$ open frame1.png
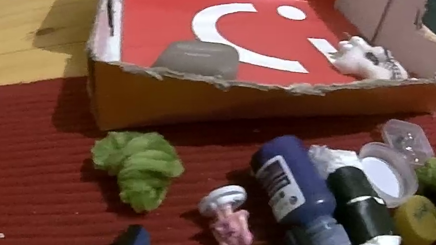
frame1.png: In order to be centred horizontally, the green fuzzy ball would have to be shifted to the right.
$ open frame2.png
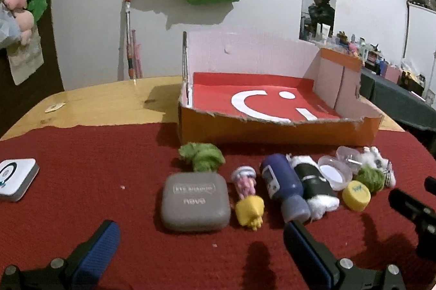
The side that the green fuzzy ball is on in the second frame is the right.
